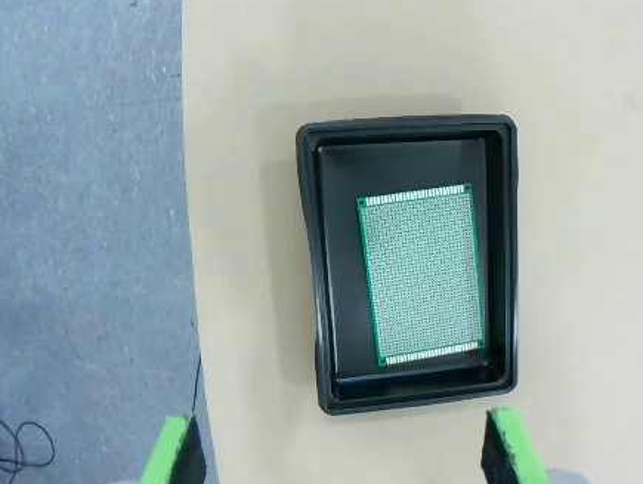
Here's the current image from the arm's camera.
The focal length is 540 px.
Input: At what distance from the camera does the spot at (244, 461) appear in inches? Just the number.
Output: 14.7
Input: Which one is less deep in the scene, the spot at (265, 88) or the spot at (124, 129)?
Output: spot at (265, 88)
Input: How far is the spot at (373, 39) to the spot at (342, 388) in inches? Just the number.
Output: 9.3
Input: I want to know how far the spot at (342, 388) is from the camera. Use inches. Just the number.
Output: 14.0
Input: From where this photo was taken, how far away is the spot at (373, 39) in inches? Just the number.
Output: 13.3
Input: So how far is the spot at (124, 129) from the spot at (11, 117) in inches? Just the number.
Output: 12.5
